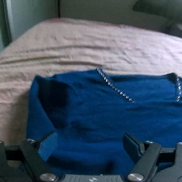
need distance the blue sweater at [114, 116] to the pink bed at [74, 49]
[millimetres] 263 millimetres.
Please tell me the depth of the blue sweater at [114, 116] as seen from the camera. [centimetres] 22.0 centimetres.
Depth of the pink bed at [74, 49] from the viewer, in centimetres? 41.3 centimetres.
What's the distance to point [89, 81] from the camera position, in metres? 0.285 metres.
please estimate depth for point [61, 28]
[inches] 22.2 inches.
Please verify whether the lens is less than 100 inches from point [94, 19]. Yes.
